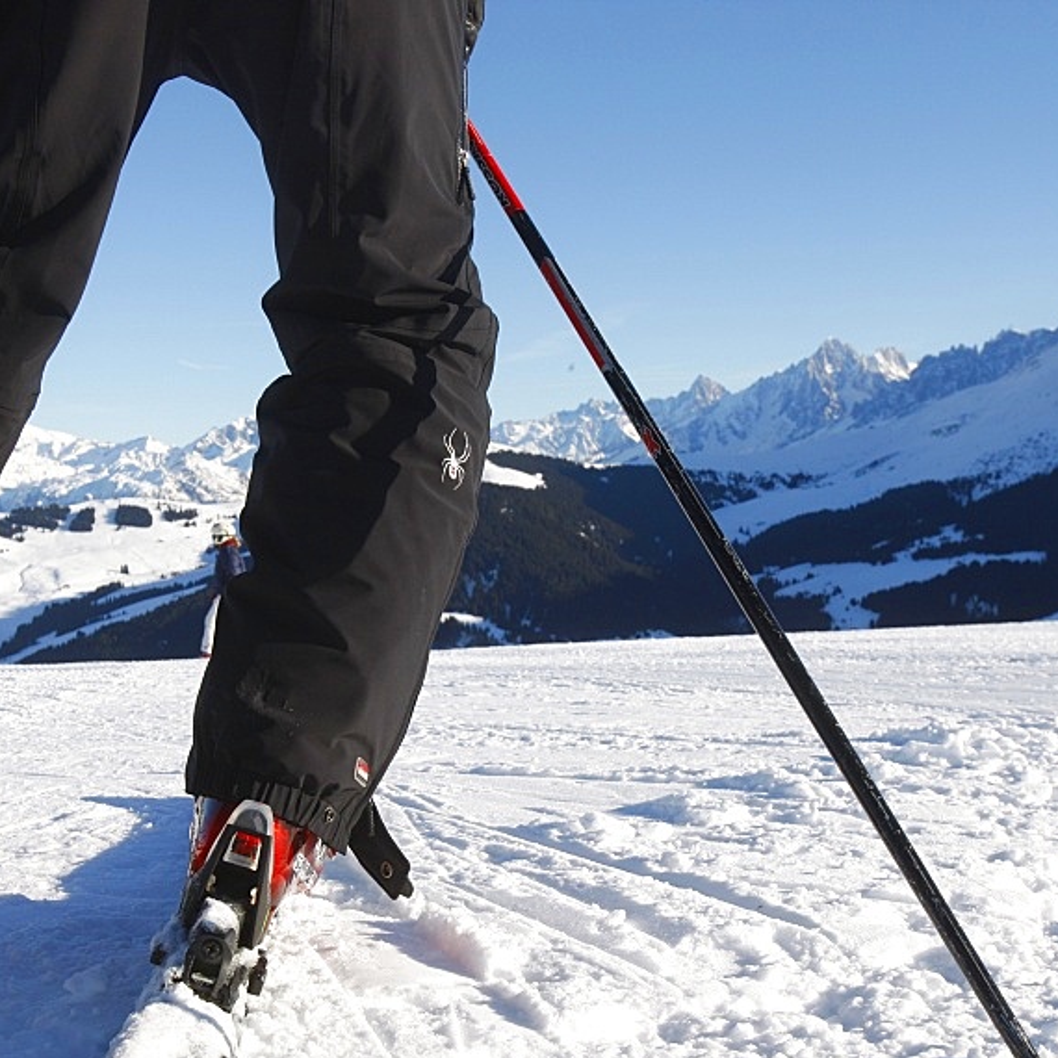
Input: At what distance from the camera does the ski pole located at (773, 633) appear? Round it.
Output: 47 in
